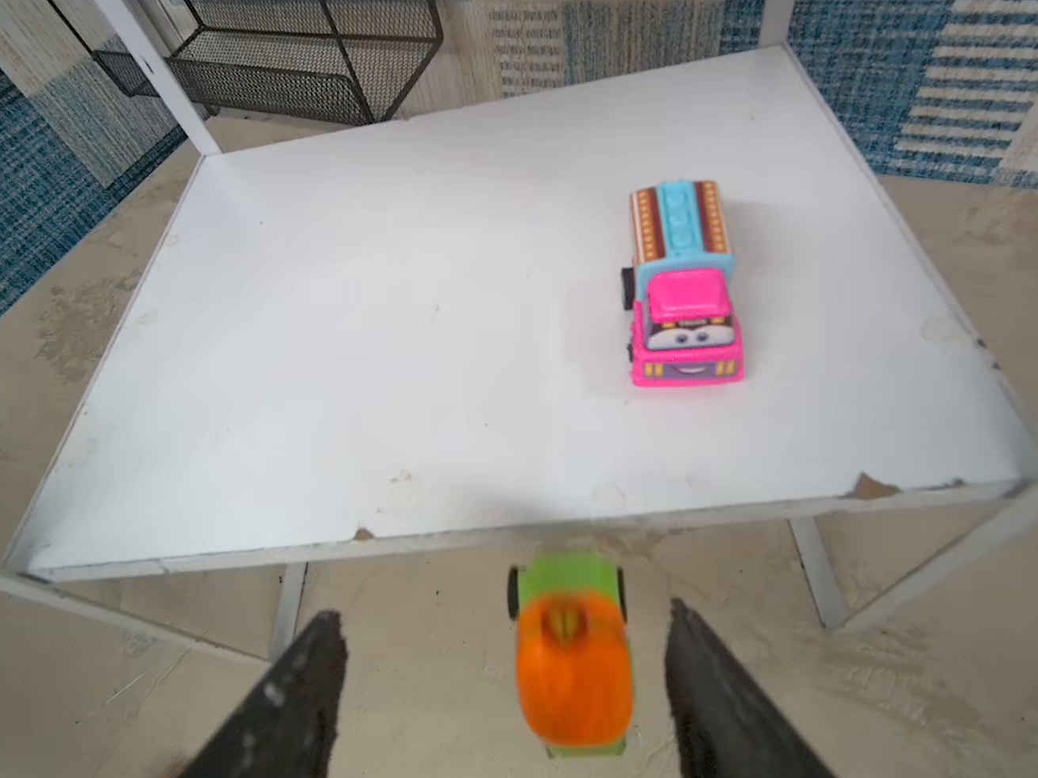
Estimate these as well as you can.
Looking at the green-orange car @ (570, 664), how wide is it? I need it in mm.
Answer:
28
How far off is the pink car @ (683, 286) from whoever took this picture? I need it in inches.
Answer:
5.5
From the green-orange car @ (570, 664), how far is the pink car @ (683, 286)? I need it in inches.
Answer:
3.6
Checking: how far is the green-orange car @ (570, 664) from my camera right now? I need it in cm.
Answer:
12.7
